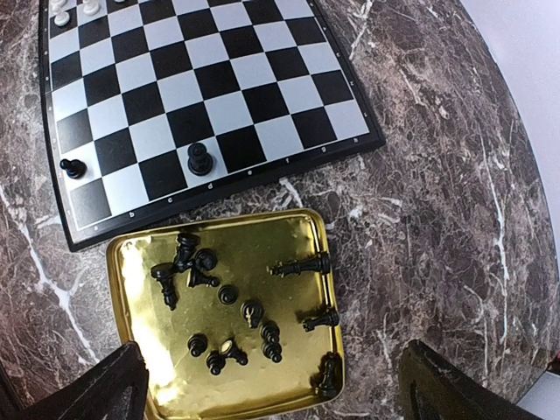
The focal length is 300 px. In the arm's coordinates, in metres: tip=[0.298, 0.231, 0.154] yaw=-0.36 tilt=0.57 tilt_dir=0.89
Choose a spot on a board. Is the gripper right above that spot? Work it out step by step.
Board: pixel (146, 79)
Spot straight below the gripper: (239, 293)
Gap right in the image ≈ -0.081 m
Gap up in the image ≈ 0.172 m
Image right, in the arm's axes = (cos(yaw), sin(yaw)) = (cos(-0.36), sin(-0.36)) = (0.936, -0.352)
Image up, in the arm's axes = (-sin(yaw), cos(yaw)) = (0.352, 0.936)
Move = gap right × image right + gap up × image up = -0.081 × (0.936, -0.352) + 0.172 × (0.352, 0.936) = (-0.015, 0.190) m
Target = tip + move = (0.298, 0.231) + (-0.015, 0.190) = (0.283, 0.421) m
Distance to move = √((-0.015)² + 0.190²) = 0.191 m
Lined up (within 0.02 m)? 0.191 ≥ 0.02, so no
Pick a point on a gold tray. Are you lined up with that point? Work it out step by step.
Gold tray: pixel (249, 244)
Spot straight below the gripper: (239, 293)
Gap right in the image ≈ 0.009 m
Gap up in the image ≈ 0.039 m
Image right, in the arm's axes = (cos(yaw), sin(yaw)) = (cos(-0.36), sin(-0.36)) = (0.936, -0.352)
Image up, in the arm's axes = (-sin(yaw), cos(yaw)) = (0.352, 0.936)
Move = gap right × image right + gap up × image up = 0.009 × (0.936, -0.352) + 0.039 × (0.352, 0.936) = (0.022, 0.033) m
Target = tip + move = (0.298, 0.231) + (0.022, 0.033) = (0.320, 0.264) m
Distance to move = √(0.022² + 0.033²) = 0.040 m
Lined up (within 0.02 m)? 0.040 ≥ 0.02, so no
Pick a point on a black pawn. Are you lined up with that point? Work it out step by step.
Black pawn: pixel (201, 162)
Spot straight below the gripper: (239, 293)
Gap right in the image ≈ -0.029 m
Gap up in the image ≈ 0.096 m
Image right, in the arm's axes = (cos(yaw), sin(yaw)) = (cos(-0.36), sin(-0.36)) = (0.936, -0.352)
Image up, in the arm's axes = (-sin(yaw), cos(yaw)) = (0.352, 0.936)
Move = gap right × image right + gap up × image up = -0.029 × (0.936, -0.352) + 0.096 × (0.352, 0.936) = (0.007, 0.100) m
Target = tip + move = (0.298, 0.231) + (0.007, 0.100) = (0.305, 0.331) m
Distance to move = √(0.007² + 0.100²) = 0.100 m
Lined up (within 0.02 m)? 0.100 ≥ 0.02, so no
